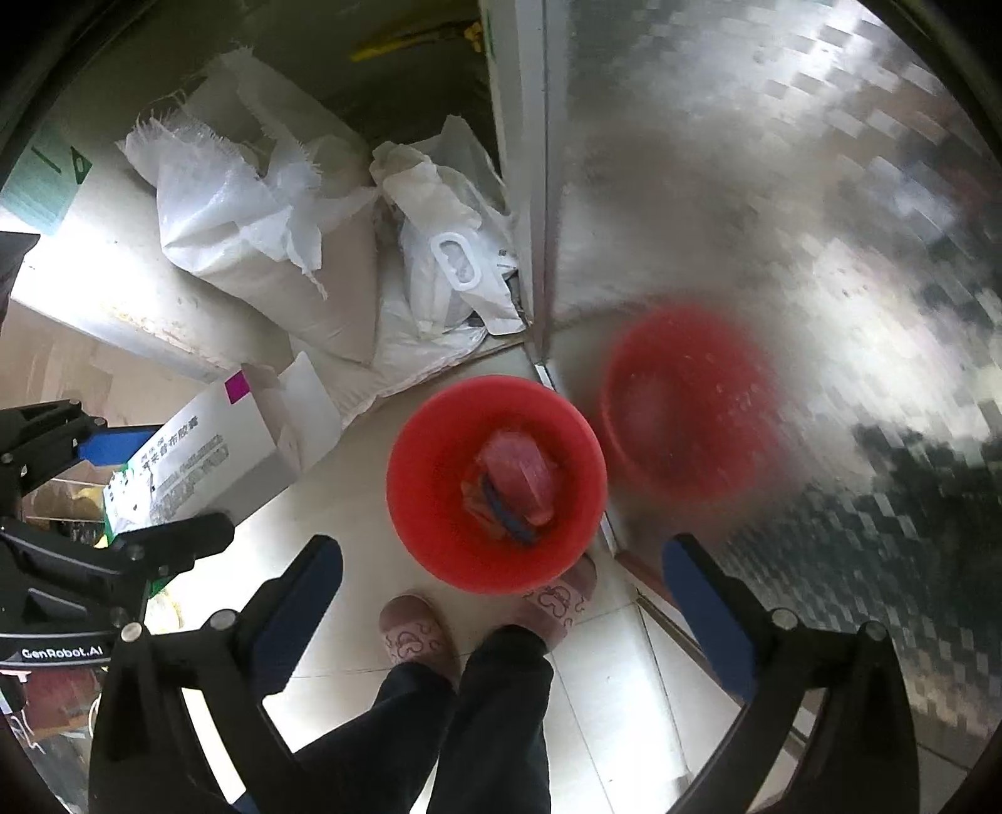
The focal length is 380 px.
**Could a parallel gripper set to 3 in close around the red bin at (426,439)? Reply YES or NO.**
NO.

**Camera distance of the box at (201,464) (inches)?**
4.3 in.

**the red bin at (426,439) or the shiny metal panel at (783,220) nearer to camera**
The shiny metal panel.

